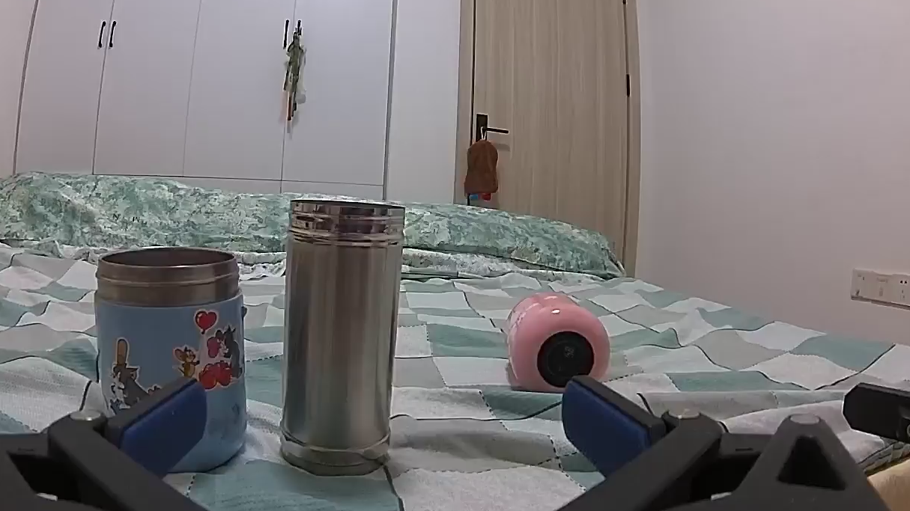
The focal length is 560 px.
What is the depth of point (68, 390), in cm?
32.5
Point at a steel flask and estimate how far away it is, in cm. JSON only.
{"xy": [341, 334], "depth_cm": 29.1}
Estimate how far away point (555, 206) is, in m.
2.526
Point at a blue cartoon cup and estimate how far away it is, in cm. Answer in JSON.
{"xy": [171, 327], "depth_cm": 25.8}
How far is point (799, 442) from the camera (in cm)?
7.2
